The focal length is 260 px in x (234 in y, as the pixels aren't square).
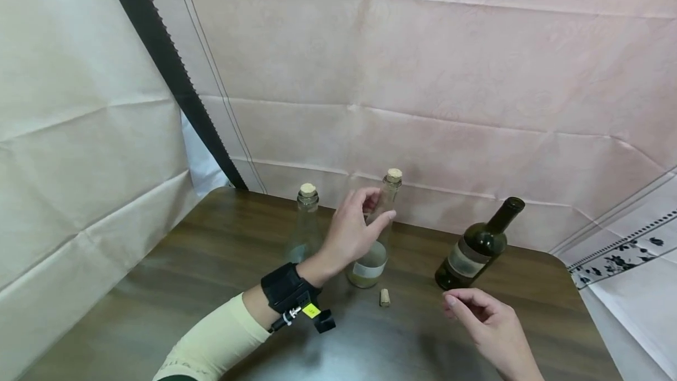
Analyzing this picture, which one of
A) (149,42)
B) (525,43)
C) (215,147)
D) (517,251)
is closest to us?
(525,43)

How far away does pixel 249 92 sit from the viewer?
1.613ft

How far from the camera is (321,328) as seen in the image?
1.183ft

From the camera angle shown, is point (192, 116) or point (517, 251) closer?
point (192, 116)

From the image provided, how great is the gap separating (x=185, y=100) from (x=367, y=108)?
1.175ft

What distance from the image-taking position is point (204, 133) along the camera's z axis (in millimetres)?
598

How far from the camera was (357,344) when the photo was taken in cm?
49.5

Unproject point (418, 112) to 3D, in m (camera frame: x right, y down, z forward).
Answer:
(0.143, -0.155, 0.471)

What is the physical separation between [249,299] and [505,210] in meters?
0.424

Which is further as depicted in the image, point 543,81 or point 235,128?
point 235,128

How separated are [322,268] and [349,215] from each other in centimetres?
8.9

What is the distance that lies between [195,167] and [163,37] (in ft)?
1.116

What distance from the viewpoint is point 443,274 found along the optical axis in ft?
1.964

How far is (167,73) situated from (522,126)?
638 mm

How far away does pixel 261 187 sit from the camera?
2.519 feet

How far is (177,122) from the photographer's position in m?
0.555

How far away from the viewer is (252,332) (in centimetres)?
35.0

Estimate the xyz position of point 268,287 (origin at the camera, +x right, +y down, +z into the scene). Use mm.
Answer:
(-94, 145, 357)

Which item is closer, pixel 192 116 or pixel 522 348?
pixel 522 348

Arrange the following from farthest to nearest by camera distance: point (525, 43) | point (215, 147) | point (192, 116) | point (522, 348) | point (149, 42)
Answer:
point (215, 147) → point (192, 116) → point (149, 42) → point (525, 43) → point (522, 348)

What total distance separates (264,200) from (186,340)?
49.1 cm

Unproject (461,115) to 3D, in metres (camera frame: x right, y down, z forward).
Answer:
(0.215, -0.146, 0.456)

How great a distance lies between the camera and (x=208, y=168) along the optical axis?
724 millimetres
